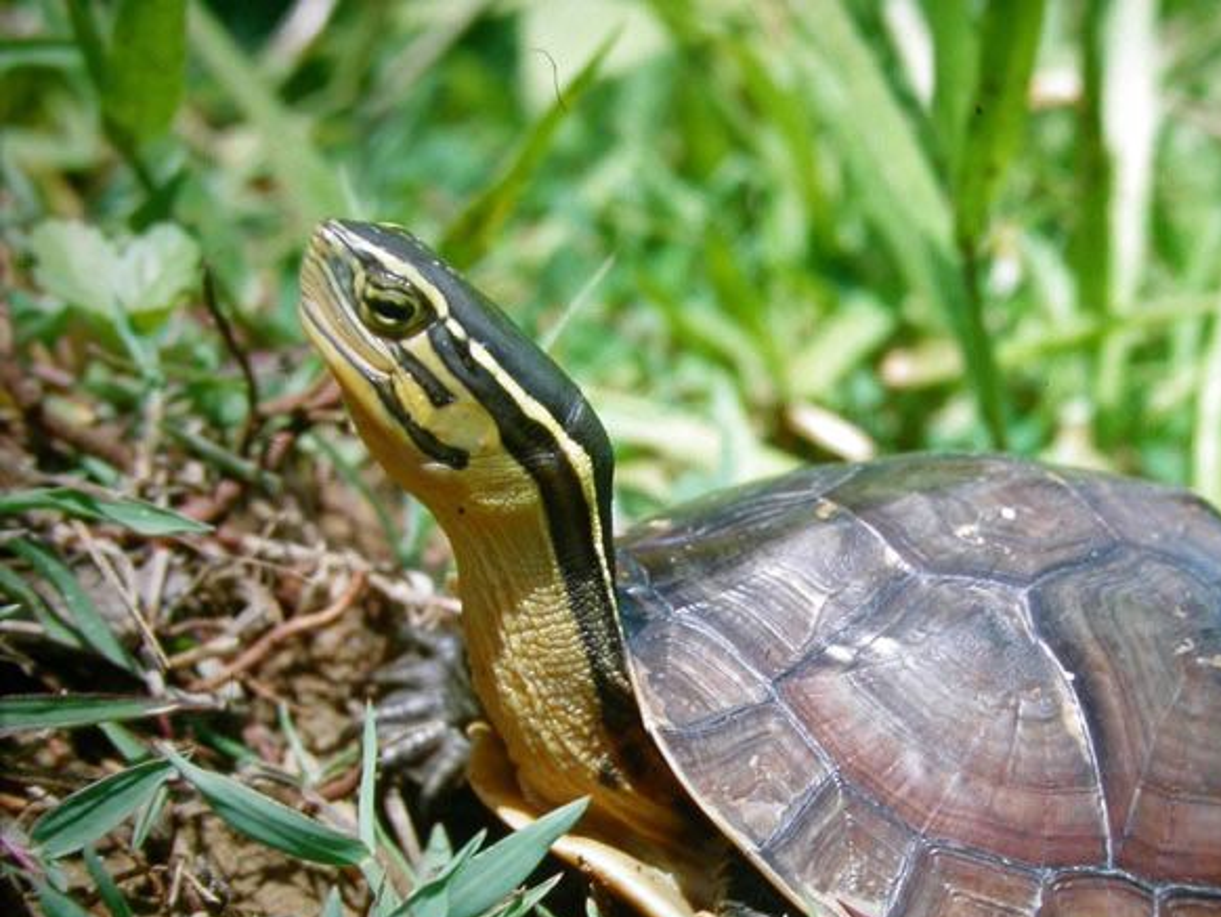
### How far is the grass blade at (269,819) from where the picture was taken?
215 millimetres or so.

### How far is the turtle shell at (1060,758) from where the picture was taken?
251 millimetres or so.

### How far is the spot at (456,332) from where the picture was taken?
230 millimetres or so.

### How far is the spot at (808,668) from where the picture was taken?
251 millimetres or so.

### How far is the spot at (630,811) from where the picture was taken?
258 millimetres or so.

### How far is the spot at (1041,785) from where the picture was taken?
248 millimetres or so.

